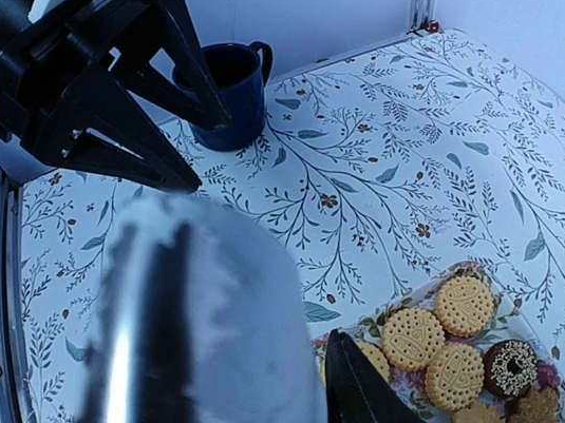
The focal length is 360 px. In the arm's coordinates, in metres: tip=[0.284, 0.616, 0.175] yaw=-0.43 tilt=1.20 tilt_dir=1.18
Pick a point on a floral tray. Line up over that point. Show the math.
Floral tray: pixel (509, 323)
Spot straight below the gripper: (291, 404)
Error right in the image: about 0.173 m
Error up in the image: about 0.030 m
Image right, in the arm's axes = (cos(yaw), sin(yaw)) = (cos(-0.43), sin(-0.43)) = (0.909, -0.417)
Image up, in the arm's axes = (-sin(yaw), cos(yaw)) = (0.417, 0.909)
Move = error right * image right + error up * image up = 0.173 * (0.909, -0.417) + 0.030 * (0.417, 0.909) = (0.170, -0.045) m
Goal = tip + move = (0.284, 0.616) + (0.170, -0.045) = (0.454, 0.571) m
Length of the move = sqrt(0.170^2 + (-0.045)^2) = 0.176 m
Lined up to begin with (within 0.02 m)? 0.176 >= 0.02, so no
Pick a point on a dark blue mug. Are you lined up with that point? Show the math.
Dark blue mug: pixel (237, 59)
Spot straight below the gripper: (291, 404)
Error right in the image: about -0.032 m
Error up in the image: about 0.313 m
Image right, in the arm's axes = (cos(yaw), sin(yaw)) = (cos(-0.43), sin(-0.43)) = (0.909, -0.417)
Image up, in the arm's axes = (-sin(yaw), cos(yaw)) = (0.417, 0.909)
Move = error right * image right + error up * image up = -0.032 * (0.909, -0.417) + 0.313 * (0.417, 0.909) = (0.101, 0.298) m
Goal = tip + move = (0.284, 0.616) + (0.101, 0.298) = (0.385, 0.914) m
Length of the move = sqrt(0.101^2 + 0.298^2) = 0.315 m
Lined up (within 0.02 m)? 0.315 >= 0.02, so no
